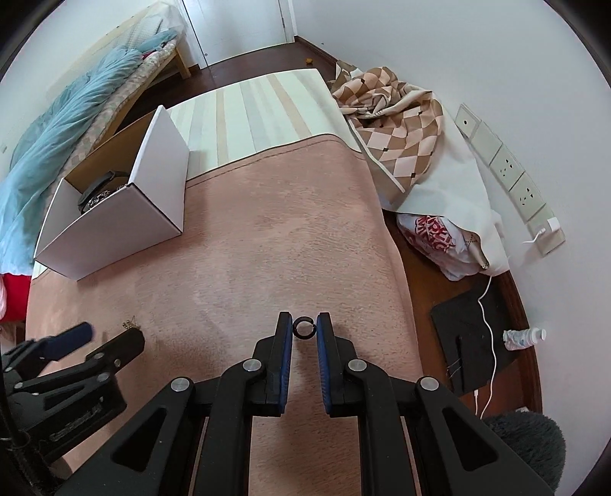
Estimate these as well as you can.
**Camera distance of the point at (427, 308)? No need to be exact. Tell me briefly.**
The point at (427, 308) sits about 542 millimetres away.

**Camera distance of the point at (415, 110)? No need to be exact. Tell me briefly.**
The point at (415, 110) sits about 494 millimetres away.

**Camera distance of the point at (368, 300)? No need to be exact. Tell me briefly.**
The point at (368, 300) sits about 143 millimetres away.

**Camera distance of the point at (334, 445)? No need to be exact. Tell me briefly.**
The point at (334, 445) sits about 109 millimetres away.

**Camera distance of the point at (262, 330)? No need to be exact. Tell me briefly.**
The point at (262, 330) sits about 144 millimetres away.

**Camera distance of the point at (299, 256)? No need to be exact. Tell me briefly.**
The point at (299, 256) sits about 161 millimetres away.

